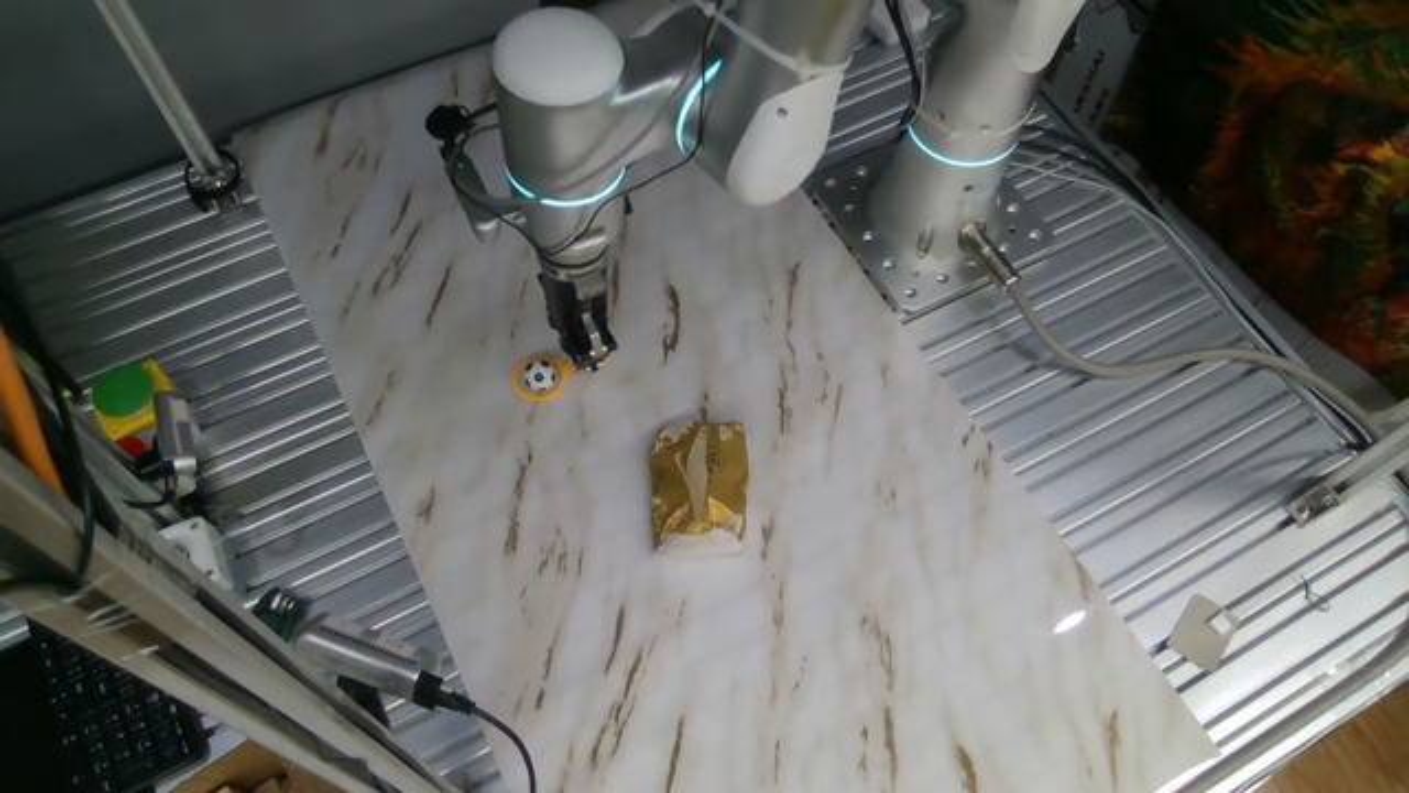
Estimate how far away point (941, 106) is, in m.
1.03
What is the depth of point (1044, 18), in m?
0.90
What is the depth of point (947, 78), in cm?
100.7
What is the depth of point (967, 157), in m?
1.08
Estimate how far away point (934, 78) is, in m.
1.02
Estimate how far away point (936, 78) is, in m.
1.02
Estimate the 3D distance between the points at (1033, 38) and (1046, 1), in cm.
4.6
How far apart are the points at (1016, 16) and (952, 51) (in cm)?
9.6
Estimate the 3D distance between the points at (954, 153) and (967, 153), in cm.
1.4
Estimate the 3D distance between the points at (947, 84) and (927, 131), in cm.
6.8
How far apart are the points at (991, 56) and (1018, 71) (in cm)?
3.3
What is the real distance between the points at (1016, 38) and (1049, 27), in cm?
2.9
